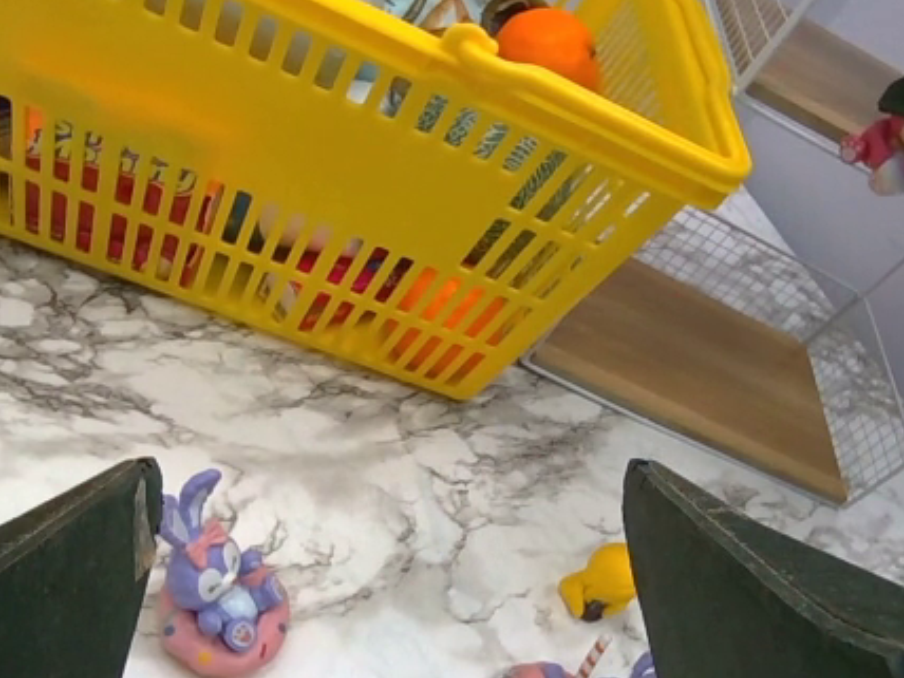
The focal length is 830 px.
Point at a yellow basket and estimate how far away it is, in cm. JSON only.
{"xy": [406, 227], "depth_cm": 43.2}
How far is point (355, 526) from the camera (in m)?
0.464
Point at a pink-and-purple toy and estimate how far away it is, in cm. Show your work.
Position in the image: (222, 613)
Endpoints: (156, 610), (260, 553)
Size in pixels = √((260 - 156)² + (610 - 553)²) = 119 px
True size ≈ 5.2 cm
Distance = focal length · true size / size in pixels = 830 · 5.2 / 119 = 36.3 cm
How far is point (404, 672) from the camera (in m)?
0.422
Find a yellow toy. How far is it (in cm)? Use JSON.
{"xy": [594, 592], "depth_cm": 47.3}
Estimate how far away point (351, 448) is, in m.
0.497
